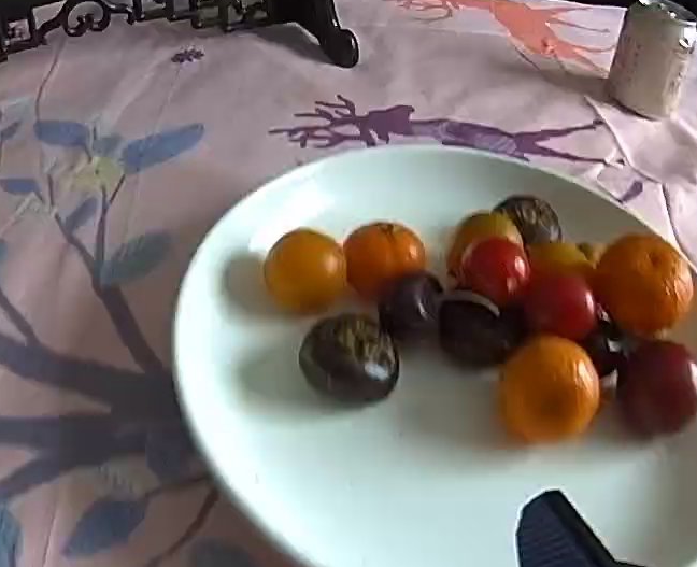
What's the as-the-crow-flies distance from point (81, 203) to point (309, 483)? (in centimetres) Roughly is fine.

About 21 centimetres

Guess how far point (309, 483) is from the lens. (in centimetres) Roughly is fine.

About 23 centimetres

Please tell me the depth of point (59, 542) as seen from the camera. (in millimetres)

About 211 millimetres

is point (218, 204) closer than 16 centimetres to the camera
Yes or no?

No

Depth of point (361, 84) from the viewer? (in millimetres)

About 477 millimetres

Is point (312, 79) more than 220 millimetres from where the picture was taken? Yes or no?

Yes

